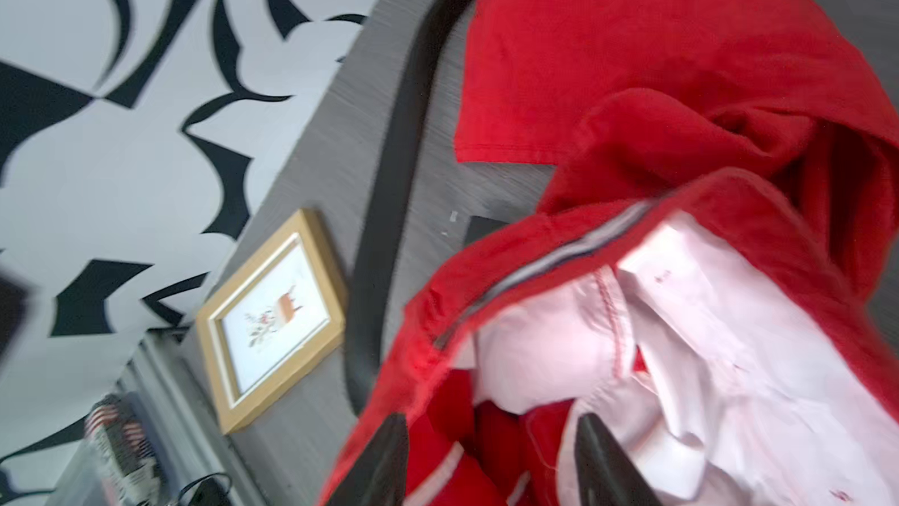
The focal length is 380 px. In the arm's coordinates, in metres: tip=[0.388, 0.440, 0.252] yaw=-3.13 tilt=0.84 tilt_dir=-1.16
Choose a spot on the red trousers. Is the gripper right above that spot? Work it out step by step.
Red trousers: pixel (651, 65)
Going straight down, the gripper lands at: (601, 376)
Gap right in the image ≈ 0.048 m
Gap up in the image ≈ 0.198 m
Image right, in the arm's axes = (cos(yaw), sin(yaw)) = (cos(-3.13), sin(-3.13)) = (-1.000, -0.012)
Image up, in the arm's axes = (-sin(yaw), cos(yaw)) = (0.012, -1.000)
Move = gap right × image right + gap up × image up = 0.048 × (-1.000, -0.012) + 0.198 × (0.012, -1.000) = (-0.046, -0.199) m
Goal = tip + move = (0.388, 0.440) + (-0.046, -0.199) = (0.342, 0.241) m
Distance to move = √((-0.046)² + (-0.199)²) = 0.204 m
Lined up (within 0.02 m)? 0.204 ≥ 0.02, so no
